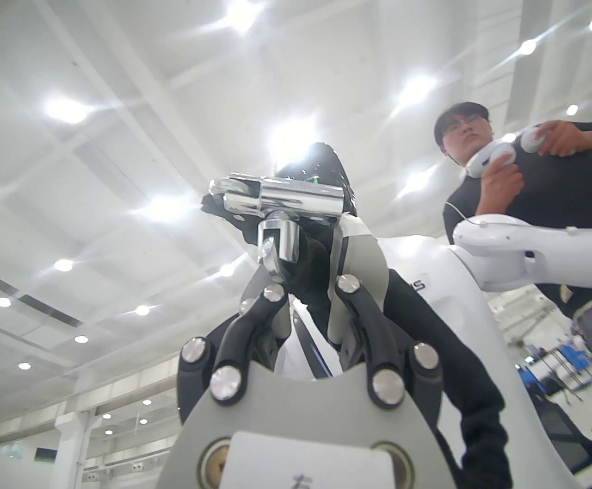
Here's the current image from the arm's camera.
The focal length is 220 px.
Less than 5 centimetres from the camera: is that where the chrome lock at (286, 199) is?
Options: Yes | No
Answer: No
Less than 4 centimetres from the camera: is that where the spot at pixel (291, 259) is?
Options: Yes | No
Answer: No
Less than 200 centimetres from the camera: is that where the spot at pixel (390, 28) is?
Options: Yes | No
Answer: No
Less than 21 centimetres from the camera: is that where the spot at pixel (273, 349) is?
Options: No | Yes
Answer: Yes
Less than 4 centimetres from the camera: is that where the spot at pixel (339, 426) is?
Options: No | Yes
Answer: No
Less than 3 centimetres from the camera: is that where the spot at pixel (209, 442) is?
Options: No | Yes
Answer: No
